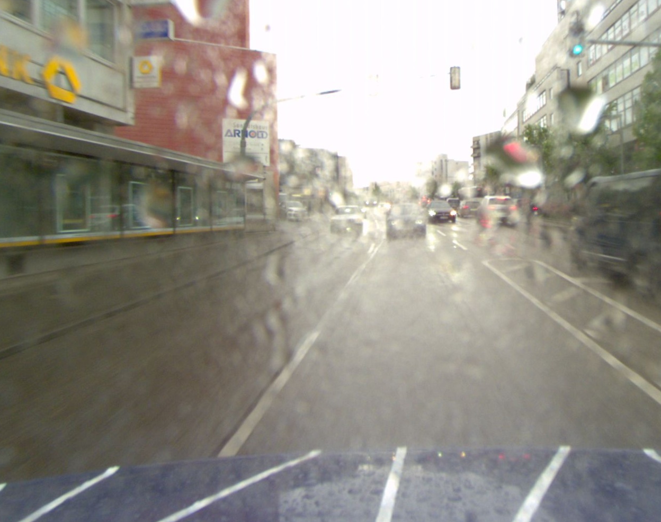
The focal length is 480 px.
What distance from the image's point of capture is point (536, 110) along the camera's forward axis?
68177 millimetres

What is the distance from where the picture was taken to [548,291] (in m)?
7.97

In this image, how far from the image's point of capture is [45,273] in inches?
441

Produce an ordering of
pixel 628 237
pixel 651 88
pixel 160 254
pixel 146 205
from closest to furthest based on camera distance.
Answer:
pixel 628 237 → pixel 146 205 → pixel 160 254 → pixel 651 88

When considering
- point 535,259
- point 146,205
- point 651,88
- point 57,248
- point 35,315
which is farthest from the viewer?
point 651,88

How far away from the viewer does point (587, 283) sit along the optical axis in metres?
8.54

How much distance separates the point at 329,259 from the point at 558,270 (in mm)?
6536

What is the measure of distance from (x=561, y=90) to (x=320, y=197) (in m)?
34.1

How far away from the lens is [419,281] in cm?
985

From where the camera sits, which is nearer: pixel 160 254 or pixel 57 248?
pixel 57 248

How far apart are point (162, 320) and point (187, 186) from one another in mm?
10505

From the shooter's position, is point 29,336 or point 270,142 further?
point 270,142

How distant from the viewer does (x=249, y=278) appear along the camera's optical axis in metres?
11.6

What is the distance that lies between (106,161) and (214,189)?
26.6 ft

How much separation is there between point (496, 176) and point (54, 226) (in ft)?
231

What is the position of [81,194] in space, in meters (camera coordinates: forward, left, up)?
(11.88, 5.50, 1.59)

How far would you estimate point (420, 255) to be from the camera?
14150mm

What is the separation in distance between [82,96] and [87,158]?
58.0 inches

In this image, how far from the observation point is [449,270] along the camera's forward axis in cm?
1108

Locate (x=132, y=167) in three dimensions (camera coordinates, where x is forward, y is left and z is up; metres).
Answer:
(13.12, 4.94, 2.47)

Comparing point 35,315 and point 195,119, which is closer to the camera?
point 35,315

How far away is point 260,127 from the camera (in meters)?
32.4

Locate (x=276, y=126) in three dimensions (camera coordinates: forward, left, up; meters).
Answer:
(32.92, 3.40, 9.20)
